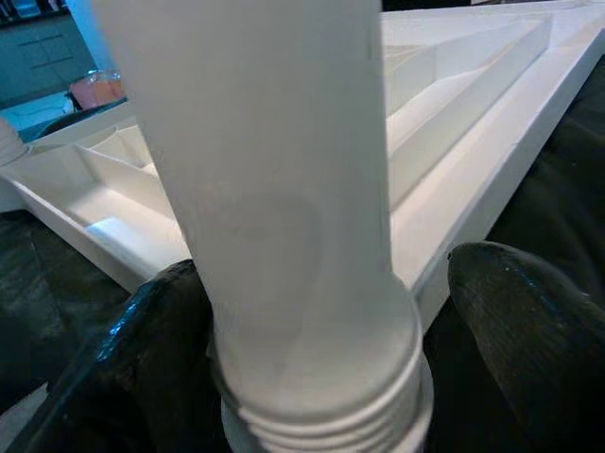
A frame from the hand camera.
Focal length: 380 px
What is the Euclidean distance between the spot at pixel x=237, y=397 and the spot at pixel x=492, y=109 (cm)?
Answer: Straight line: 26.4 centimetres.
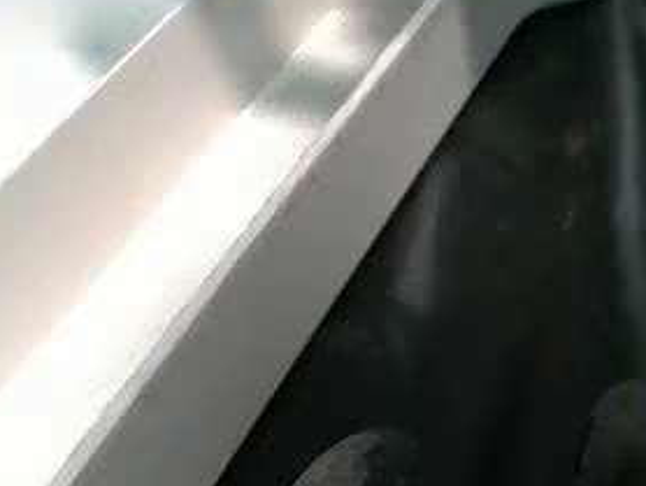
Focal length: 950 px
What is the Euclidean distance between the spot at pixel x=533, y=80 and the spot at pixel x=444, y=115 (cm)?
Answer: Straight line: 2.8 centimetres.
